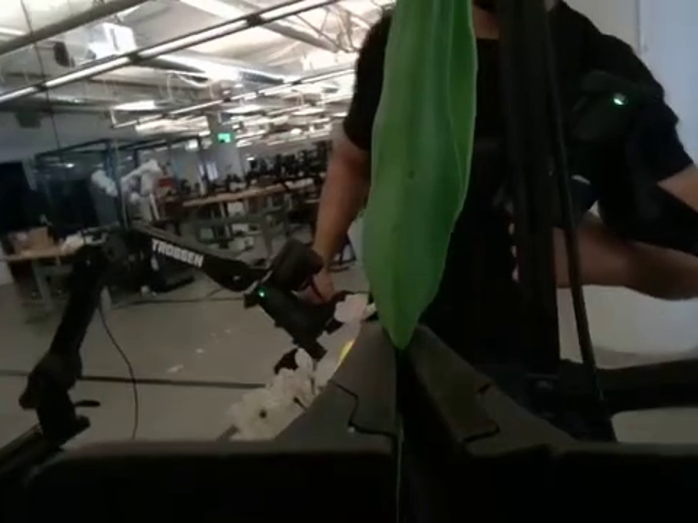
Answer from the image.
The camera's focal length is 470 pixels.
Query: Can you tell how far the surface at column 610, row 313 is from the camera?
Result: 2.43 metres
Query: Can you tell how far the surface at column 114, row 336 is from the camera?
Result: 4.17 metres
Query: Can you tell how far the surface at column 195, row 105 is from the camera?
Result: 5.37 metres
